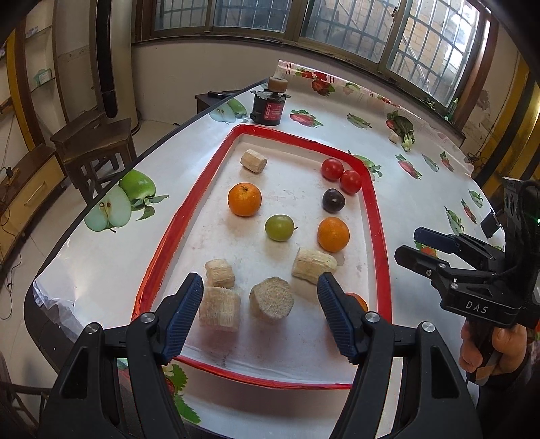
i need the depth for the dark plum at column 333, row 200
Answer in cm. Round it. 23 centimetres
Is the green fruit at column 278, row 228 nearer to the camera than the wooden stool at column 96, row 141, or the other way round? The green fruit
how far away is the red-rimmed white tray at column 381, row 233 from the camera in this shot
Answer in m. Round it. 0.20 metres
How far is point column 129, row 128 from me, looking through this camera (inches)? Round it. 32 inches
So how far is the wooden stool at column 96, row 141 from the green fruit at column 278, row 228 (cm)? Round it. 103 centimetres
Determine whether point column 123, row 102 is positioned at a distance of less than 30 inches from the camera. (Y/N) N
